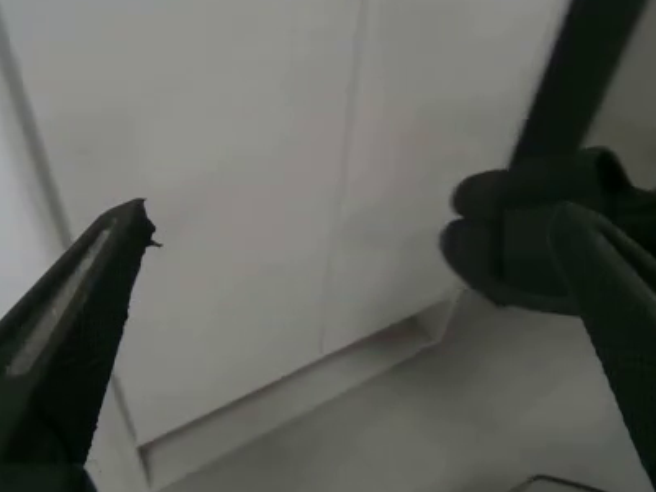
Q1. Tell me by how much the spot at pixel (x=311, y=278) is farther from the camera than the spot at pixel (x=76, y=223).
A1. 9.2 inches

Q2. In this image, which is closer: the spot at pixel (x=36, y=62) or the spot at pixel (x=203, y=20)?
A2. the spot at pixel (x=36, y=62)

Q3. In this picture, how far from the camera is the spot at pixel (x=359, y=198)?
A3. 22.5 inches

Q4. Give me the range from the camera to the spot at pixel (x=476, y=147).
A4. 25.4 inches

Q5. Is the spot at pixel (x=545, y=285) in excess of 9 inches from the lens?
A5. yes

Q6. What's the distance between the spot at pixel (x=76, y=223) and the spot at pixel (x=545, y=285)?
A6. 12.7 inches

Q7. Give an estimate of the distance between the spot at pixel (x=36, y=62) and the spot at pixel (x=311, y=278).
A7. 14.7 inches

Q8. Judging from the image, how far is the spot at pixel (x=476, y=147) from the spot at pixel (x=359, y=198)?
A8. 6.9 inches

